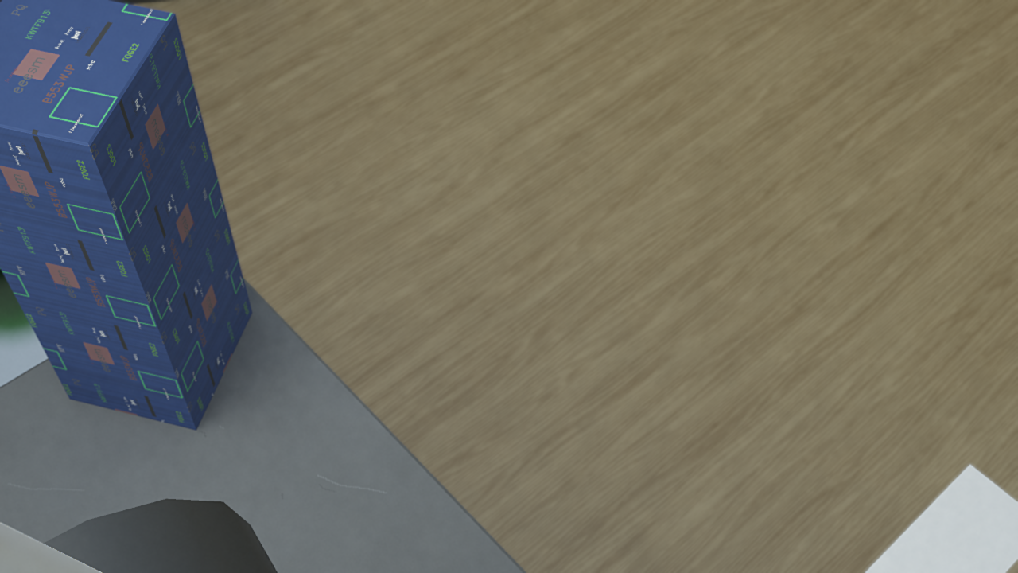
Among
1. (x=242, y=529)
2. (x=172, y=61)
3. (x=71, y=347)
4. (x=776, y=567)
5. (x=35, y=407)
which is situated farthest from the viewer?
(x=776, y=567)

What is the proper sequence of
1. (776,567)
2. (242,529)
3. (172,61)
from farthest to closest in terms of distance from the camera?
1. (776,567)
2. (172,61)
3. (242,529)

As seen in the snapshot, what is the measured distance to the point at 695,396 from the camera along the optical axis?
63.72 inches

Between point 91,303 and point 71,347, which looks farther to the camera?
point 71,347

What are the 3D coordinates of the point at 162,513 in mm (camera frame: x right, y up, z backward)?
(-94, -61, -318)

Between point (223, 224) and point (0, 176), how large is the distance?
120 mm

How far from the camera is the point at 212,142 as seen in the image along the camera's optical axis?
1876 millimetres

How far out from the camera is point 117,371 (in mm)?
528

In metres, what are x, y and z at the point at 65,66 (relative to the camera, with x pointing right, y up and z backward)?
(-0.159, 0.079, -0.421)

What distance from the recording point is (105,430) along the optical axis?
555mm

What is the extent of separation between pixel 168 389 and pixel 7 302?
0.417 feet

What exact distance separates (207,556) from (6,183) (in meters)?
0.189

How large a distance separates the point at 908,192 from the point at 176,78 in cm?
159.2

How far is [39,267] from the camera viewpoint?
0.472m

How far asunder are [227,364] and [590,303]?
116.0cm

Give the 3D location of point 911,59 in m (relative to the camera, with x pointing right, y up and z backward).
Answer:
(0.697, 0.393, -2.036)

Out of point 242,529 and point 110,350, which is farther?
point 110,350

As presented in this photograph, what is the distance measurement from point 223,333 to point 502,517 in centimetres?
98.7

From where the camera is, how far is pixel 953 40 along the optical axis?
2068mm

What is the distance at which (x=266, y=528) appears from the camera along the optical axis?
528 mm

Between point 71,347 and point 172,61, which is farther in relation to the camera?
point 71,347

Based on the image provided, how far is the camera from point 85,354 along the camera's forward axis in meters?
0.523

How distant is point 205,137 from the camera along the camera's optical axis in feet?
1.615
